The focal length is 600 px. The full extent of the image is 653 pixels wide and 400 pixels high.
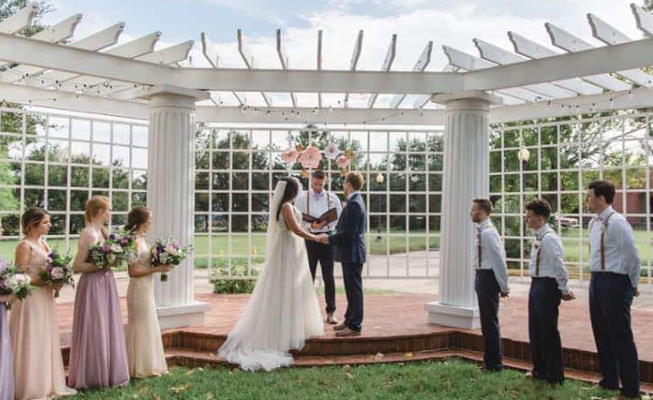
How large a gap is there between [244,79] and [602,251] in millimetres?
4621

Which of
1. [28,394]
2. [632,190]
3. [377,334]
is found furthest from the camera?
[632,190]

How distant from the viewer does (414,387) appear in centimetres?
522

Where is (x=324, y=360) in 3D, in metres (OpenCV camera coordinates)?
(-0.02, 1.67, 6.22)

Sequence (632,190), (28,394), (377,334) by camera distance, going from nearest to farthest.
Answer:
(28,394)
(377,334)
(632,190)

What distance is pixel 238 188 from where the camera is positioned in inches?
402

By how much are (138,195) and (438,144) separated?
17.1ft

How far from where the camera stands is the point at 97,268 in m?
5.33

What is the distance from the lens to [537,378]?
538 cm

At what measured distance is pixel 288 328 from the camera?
613 centimetres

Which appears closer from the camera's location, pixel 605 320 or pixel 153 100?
pixel 605 320

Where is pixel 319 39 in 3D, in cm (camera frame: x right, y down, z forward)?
(-7, -176, 664)

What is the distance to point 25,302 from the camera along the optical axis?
16.4ft

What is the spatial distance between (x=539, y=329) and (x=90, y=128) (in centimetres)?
721

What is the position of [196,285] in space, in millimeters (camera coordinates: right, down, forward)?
(-2516, 1666, 11797)

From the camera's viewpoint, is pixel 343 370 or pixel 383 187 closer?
pixel 343 370

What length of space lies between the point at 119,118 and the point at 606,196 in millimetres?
7663

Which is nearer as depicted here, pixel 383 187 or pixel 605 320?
pixel 605 320

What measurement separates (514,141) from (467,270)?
12.1 meters

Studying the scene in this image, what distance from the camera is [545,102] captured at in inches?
336

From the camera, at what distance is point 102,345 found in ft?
17.4

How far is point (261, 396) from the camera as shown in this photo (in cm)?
501

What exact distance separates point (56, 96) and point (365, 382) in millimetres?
5976
